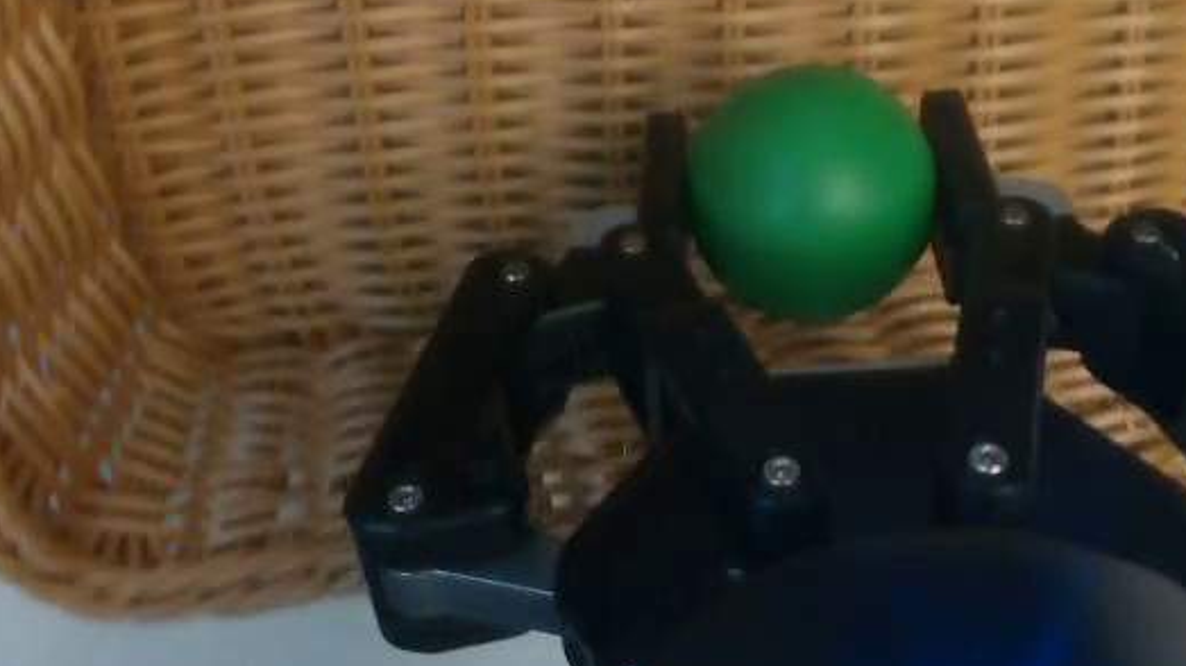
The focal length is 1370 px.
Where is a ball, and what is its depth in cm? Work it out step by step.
Pixel: (812, 193)
Opposite edges: (802, 67), (825, 322)
Apparent size = sqrt((825 - 802)^2 + (322 - 67)^2) = 256 px
Actual size ≈ 4.0 cm
Distance from the camera = focal length * actual size / apparent size = 1370 * 4.0 / 256 = 21.4 cm
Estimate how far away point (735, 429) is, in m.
0.14
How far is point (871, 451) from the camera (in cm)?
14.6
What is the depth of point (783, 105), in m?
0.21
